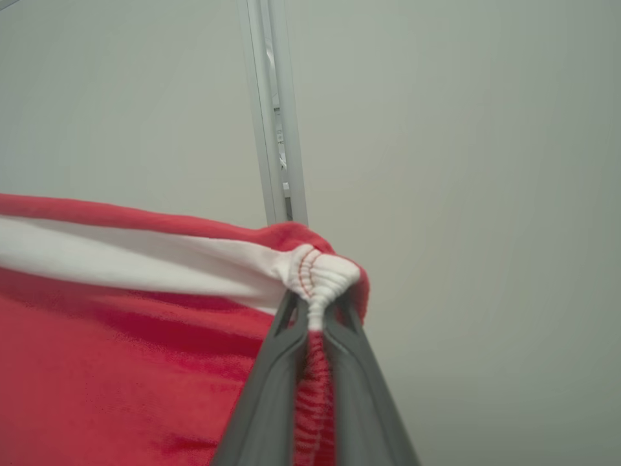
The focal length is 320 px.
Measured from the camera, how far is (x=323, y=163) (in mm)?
560

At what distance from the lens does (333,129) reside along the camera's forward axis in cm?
54.6

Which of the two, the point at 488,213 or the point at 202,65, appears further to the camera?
the point at 202,65

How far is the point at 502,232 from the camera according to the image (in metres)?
0.494

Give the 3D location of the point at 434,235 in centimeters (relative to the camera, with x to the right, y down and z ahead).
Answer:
(20.3, 0.4, 52.5)

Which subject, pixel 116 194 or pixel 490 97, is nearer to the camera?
pixel 490 97

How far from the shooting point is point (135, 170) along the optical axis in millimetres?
657

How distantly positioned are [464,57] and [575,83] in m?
0.157

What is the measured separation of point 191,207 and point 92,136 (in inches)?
10.13

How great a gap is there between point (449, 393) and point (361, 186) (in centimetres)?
39.3

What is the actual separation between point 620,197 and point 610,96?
0.143 metres

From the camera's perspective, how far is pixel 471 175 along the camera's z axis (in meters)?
0.495

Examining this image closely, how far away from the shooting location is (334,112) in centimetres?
54.1

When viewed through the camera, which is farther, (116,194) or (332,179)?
(116,194)

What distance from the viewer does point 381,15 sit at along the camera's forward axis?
1.624ft

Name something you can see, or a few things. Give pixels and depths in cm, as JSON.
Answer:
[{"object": "grey upright post", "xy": [277, 116], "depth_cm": 56.9}]

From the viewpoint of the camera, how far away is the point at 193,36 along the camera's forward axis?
557 millimetres

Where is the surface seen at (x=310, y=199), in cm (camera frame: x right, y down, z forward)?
(0.0, -5.9, 57.8)
